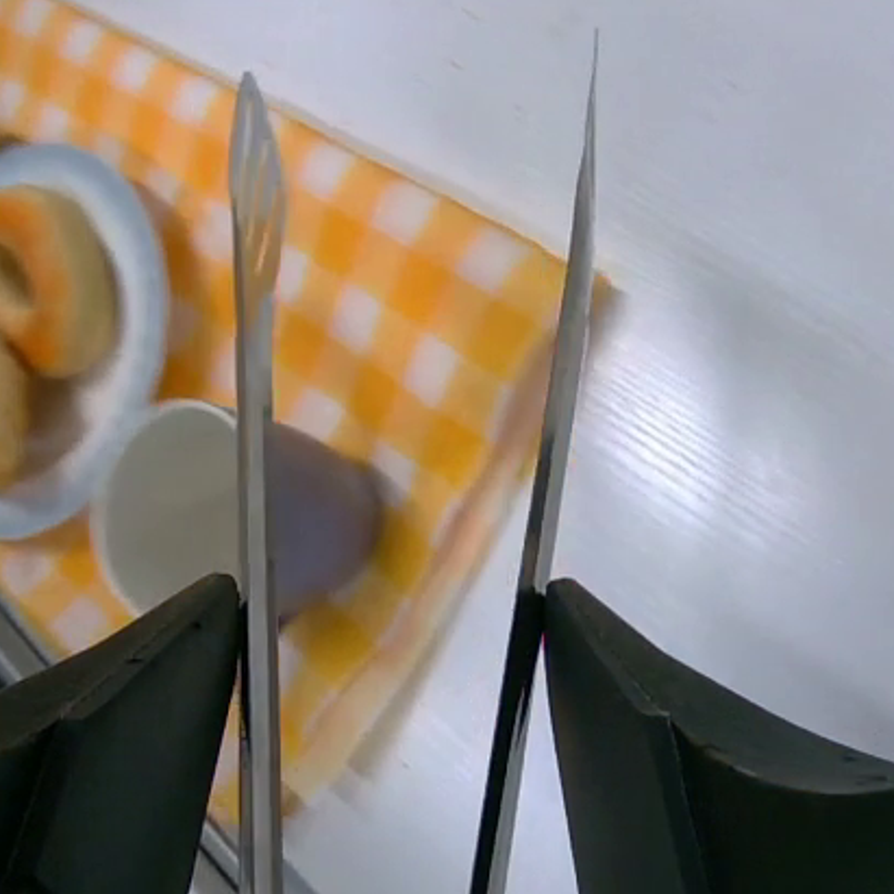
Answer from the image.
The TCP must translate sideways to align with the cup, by 0.096 metres to the left.
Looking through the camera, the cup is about 0.342 metres away.
